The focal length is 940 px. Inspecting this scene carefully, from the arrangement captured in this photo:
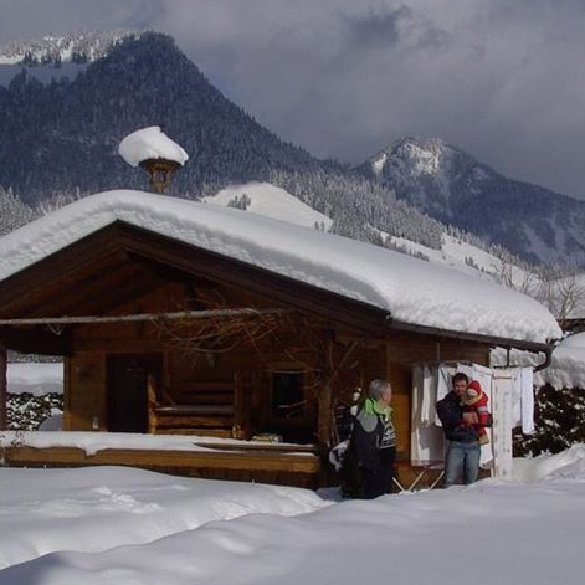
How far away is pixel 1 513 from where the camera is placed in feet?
23.6

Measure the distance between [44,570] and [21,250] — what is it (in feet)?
27.0

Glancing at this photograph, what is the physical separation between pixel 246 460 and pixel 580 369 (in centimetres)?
650

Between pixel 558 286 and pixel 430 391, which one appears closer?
pixel 430 391

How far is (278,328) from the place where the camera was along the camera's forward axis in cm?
1285

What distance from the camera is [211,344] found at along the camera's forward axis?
1358 cm

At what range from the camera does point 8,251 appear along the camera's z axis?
12.0 meters

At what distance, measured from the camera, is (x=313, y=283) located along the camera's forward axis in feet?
33.1

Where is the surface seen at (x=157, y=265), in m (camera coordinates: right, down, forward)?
(-1.87, -0.38, 12.93)

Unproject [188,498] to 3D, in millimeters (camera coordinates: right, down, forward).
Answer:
(-922, 1820, 8346)

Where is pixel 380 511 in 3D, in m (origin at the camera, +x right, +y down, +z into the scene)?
(0.58, 1.43, 6.18)

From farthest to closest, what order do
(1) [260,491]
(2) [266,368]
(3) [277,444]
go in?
(2) [266,368] → (3) [277,444] → (1) [260,491]

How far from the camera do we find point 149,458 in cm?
1176

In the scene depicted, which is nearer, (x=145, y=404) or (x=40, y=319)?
(x=40, y=319)

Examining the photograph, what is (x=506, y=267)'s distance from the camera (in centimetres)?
4900

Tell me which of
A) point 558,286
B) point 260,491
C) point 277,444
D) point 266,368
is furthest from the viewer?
point 558,286

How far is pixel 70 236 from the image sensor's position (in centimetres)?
1175

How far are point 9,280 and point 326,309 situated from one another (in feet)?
14.9

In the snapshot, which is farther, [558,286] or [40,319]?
[558,286]

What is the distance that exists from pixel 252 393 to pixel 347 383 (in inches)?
65.3

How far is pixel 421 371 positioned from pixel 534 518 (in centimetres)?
536

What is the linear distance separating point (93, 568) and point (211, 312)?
7.24 meters

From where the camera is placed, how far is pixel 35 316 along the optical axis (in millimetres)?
13785
